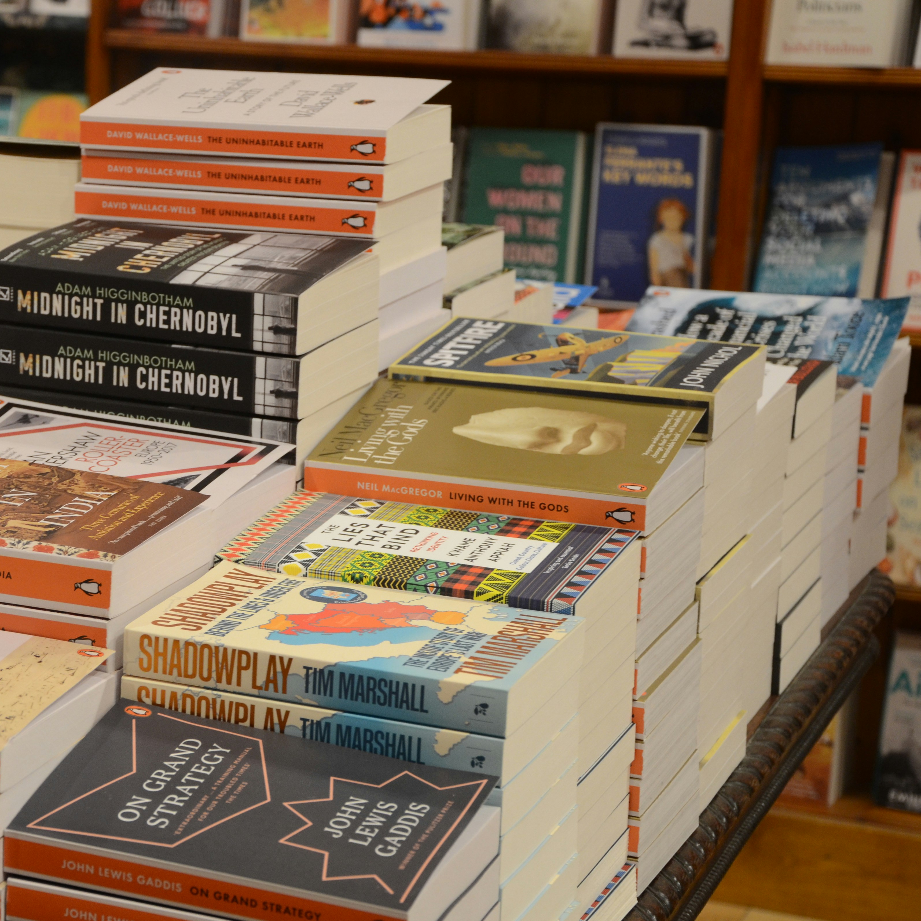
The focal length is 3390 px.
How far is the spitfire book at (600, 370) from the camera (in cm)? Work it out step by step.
Edges: (399, 358), (759, 396)
Actual size: about 21.6 cm
Size in the image = sqrt((759 - 399)^2 + (396 - 358)^2) = 362 px
Depth = focal length * actual size / size in the image = 3390 * 21.6 / 362 = 202.3 cm
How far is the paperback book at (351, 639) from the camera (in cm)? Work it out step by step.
Edges: (137, 618), (562, 682)
Actual size: about 22.0 cm
Size in the image = sqrt((562 - 137)^2 + (682 - 618)^2) = 430 px
Depth = focal length * actual size / size in the image = 3390 * 22.0 / 430 = 173.4 cm
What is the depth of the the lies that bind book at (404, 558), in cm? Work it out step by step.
Edges: (240, 532), (602, 574)
Actual size: about 19.8 cm
Size in the image = sqrt((602 - 240)^2 + (574 - 532)^2) = 364 px
Depth = focal length * actual size / size in the image = 3390 * 19.8 / 364 = 184.4 cm
